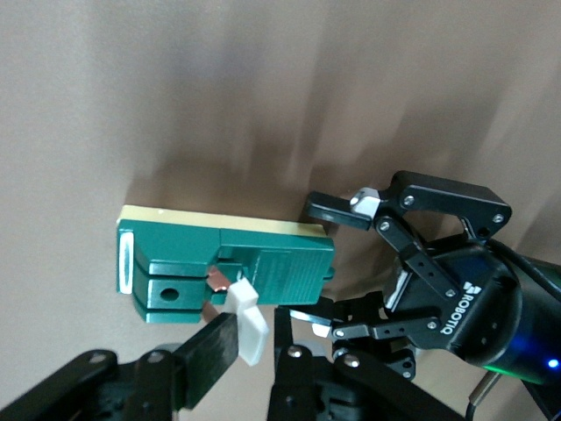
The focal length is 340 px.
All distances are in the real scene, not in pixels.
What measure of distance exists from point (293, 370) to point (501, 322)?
10.8 centimetres

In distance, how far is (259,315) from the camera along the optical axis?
0.151 metres

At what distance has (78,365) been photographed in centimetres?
9.4

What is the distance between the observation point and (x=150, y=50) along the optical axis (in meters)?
0.156

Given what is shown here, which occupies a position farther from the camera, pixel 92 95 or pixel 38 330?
pixel 38 330

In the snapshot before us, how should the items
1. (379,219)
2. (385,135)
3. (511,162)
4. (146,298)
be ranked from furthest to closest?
(511,162), (385,135), (146,298), (379,219)

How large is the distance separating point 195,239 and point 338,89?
0.111 m

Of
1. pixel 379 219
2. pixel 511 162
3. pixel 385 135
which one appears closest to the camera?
pixel 379 219

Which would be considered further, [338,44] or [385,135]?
[385,135]

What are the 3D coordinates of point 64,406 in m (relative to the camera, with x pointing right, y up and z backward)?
(-0.056, -0.050, -0.087)

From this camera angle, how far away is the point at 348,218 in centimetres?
15.0

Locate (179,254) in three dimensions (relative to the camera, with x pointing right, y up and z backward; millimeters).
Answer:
(-51, -21, -167)

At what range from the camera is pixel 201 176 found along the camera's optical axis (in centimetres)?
19.0

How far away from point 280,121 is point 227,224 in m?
0.065

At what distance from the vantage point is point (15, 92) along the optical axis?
154 millimetres

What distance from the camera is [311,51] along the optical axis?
0.560 feet

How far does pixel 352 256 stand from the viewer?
24.0 centimetres

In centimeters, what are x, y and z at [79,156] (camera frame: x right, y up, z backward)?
(-10.4, 2.8, -17.2)

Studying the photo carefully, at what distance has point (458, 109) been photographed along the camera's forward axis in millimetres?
203

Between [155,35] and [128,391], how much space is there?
145 mm

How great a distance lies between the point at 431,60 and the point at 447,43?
0.038 feet

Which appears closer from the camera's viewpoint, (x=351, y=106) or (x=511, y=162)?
(x=351, y=106)

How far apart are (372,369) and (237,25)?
15.5cm
